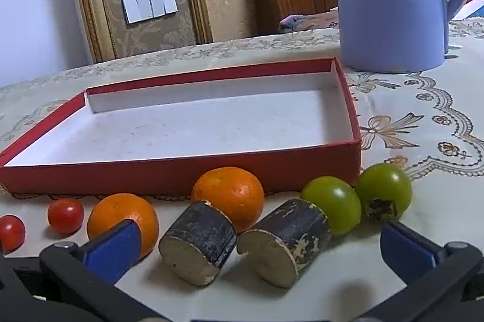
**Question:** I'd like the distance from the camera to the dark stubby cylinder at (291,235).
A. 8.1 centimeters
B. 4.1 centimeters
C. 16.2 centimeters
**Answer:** C

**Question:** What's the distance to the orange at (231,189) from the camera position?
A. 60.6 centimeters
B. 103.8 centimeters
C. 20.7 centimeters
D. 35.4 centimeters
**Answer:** C

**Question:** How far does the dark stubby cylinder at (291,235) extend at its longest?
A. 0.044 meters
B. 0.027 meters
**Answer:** A

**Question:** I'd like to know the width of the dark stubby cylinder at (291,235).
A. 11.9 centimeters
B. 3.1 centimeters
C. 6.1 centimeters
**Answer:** B

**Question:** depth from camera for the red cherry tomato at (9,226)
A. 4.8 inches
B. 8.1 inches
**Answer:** B

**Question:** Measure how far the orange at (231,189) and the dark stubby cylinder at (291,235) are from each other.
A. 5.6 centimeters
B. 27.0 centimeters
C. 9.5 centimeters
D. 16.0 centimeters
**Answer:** A

